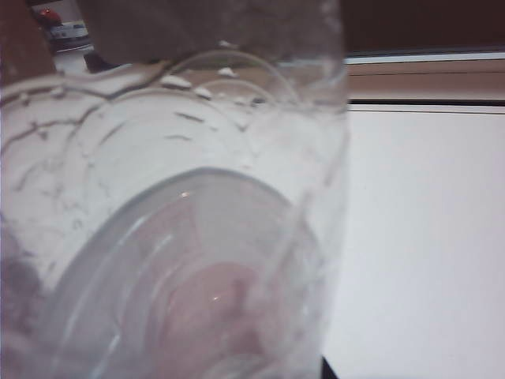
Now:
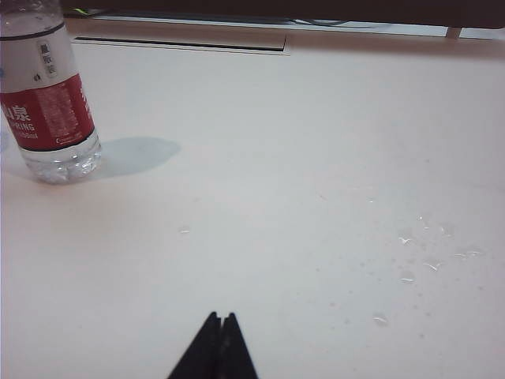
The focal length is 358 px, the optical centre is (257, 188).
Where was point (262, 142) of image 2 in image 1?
out of view
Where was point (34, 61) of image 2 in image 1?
out of view
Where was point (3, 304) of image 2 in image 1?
out of view
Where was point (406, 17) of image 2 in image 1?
out of view
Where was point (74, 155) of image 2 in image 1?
out of view
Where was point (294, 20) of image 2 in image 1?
out of view
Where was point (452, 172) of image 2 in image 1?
out of view
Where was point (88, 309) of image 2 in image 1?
out of view
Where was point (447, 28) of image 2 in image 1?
out of view
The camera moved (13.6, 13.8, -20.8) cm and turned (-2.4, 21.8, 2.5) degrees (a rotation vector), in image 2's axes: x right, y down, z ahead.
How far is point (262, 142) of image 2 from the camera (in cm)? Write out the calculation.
In image 1: out of view, so can't triangulate
Depth ≈ 38.8 cm
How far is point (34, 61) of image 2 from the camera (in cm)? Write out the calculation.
In image 1: out of view, so can't triangulate
Depth ≈ 25.9 cm
